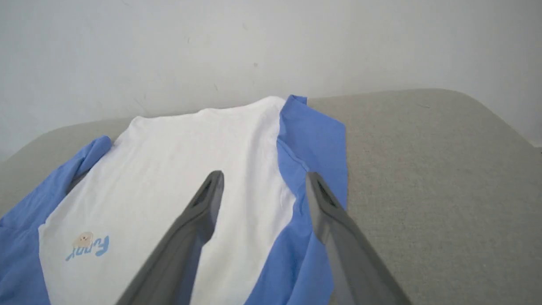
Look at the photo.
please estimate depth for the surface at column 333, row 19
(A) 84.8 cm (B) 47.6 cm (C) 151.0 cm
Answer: (B)
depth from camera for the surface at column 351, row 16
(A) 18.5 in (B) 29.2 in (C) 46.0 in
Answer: (A)
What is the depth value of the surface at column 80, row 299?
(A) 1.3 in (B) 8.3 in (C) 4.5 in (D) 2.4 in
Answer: (B)
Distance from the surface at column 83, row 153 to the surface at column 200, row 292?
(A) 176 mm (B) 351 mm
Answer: (B)
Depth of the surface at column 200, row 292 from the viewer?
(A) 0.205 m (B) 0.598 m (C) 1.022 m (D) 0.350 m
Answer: (A)
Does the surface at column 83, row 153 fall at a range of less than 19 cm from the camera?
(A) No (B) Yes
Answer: (A)
